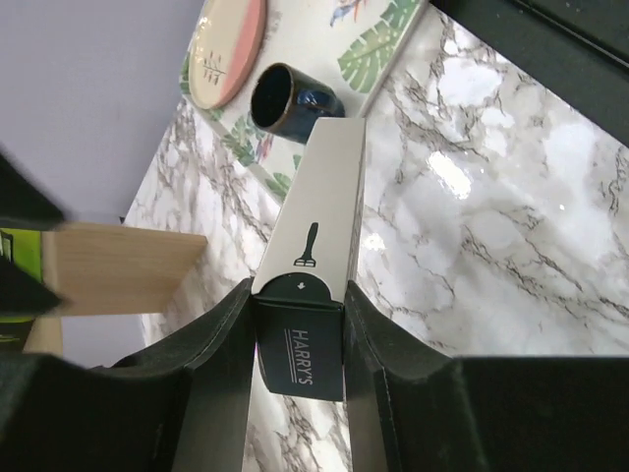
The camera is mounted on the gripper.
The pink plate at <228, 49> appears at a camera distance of 570mm.
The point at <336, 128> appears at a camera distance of 228mm.
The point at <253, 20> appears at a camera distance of 528mm.
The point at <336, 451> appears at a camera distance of 374mm.
